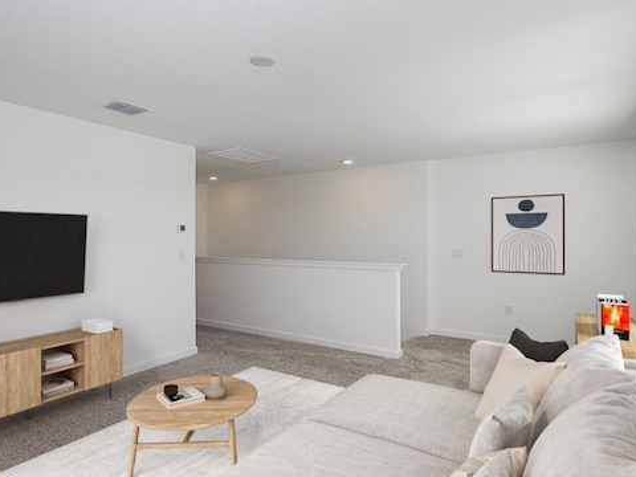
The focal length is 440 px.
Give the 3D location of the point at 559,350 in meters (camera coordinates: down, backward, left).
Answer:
(0.65, -2.69, -1.41)

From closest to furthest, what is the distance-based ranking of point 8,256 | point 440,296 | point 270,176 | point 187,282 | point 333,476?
point 333,476
point 8,256
point 187,282
point 440,296
point 270,176

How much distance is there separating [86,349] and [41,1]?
8.30 feet

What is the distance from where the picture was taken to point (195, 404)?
97.8 inches

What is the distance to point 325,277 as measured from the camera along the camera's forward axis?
5.50 m

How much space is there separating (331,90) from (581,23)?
1.49 metres

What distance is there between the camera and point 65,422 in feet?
10.2

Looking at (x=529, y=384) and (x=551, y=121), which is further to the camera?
(x=551, y=121)

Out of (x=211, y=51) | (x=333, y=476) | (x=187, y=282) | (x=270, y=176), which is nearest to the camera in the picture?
(x=333, y=476)

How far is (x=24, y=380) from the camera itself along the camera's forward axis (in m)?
2.93

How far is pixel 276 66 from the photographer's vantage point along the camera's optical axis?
8.78 feet

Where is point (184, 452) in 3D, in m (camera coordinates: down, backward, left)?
(1.33, -2.66, 0.83)

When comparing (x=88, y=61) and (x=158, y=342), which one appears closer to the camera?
(x=88, y=61)

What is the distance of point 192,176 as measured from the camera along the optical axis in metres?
4.93

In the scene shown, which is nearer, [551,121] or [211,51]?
[211,51]

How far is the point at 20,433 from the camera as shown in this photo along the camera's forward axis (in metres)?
2.89

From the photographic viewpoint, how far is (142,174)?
4.34 m

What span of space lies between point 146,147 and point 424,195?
144 inches

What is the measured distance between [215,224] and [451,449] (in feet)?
22.2

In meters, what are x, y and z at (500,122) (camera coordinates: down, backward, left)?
(-1.06, -4.15, -1.65)

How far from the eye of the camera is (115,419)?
3.18m

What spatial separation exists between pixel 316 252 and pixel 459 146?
9.25 feet

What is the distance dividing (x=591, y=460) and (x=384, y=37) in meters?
2.05
